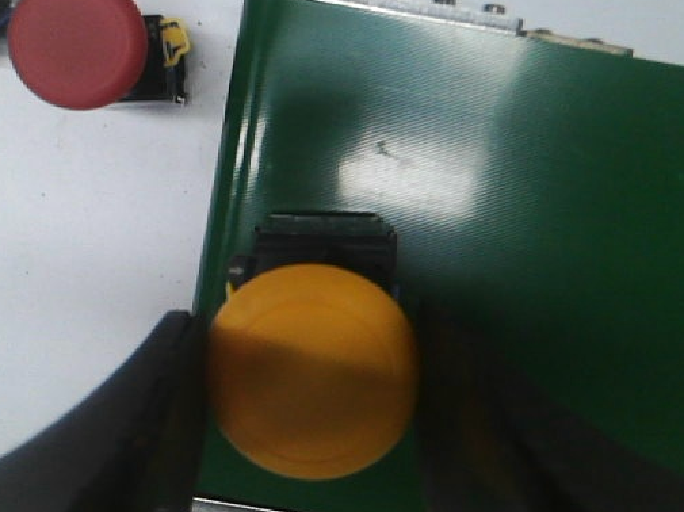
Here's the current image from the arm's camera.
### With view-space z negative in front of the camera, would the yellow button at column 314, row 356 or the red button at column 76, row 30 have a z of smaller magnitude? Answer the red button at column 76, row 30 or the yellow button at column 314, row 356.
The yellow button.

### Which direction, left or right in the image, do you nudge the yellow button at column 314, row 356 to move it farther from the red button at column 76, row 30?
Right.

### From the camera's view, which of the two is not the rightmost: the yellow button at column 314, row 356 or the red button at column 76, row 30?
The red button.

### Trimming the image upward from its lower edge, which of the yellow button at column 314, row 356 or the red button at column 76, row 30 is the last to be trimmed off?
The red button.

